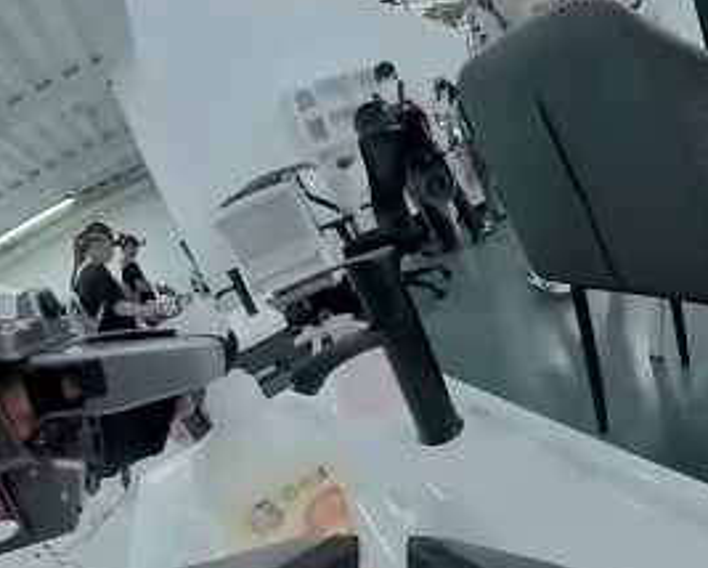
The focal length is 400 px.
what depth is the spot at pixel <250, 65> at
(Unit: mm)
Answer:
Approximately 3560 mm.
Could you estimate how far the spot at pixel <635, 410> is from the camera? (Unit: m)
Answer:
Approximately 0.847 m.
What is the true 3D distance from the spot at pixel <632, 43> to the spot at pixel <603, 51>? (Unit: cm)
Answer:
Approximately 3.6 cm.
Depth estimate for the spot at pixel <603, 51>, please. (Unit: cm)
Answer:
Approximately 37.6 cm.
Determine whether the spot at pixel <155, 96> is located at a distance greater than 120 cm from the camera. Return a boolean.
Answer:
True
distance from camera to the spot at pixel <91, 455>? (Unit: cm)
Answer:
Approximately 21.2 cm.
